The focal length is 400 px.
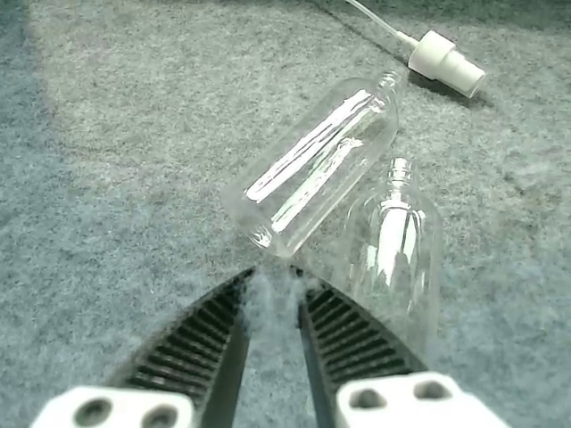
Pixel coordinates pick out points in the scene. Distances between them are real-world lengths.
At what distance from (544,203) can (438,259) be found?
6.5 centimetres

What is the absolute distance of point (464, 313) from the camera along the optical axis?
177 mm

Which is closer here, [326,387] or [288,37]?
[326,387]

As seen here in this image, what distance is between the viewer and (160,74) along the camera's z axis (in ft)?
0.824

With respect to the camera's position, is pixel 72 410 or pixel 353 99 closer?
pixel 72 410

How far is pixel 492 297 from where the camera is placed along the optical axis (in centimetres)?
18.0

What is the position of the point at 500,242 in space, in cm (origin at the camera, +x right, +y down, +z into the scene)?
(10.2, 1.4, 19.2)

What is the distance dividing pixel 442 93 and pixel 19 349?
9.97 inches

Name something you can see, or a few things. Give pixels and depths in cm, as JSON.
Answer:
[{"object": "tilted bottle", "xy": [317, 165], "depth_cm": 17.7}]

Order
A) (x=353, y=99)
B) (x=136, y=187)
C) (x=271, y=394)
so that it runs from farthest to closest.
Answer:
(x=136, y=187) → (x=353, y=99) → (x=271, y=394)

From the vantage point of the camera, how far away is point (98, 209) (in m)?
0.207

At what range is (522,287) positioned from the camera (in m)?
0.182

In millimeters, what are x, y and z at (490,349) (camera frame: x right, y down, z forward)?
(86, 58, 170)

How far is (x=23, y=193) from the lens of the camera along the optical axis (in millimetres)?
212

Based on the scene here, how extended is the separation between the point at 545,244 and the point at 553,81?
0.111 metres

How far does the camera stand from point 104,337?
0.177 metres

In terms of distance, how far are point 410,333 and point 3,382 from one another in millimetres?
174

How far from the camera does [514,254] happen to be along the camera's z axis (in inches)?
7.46
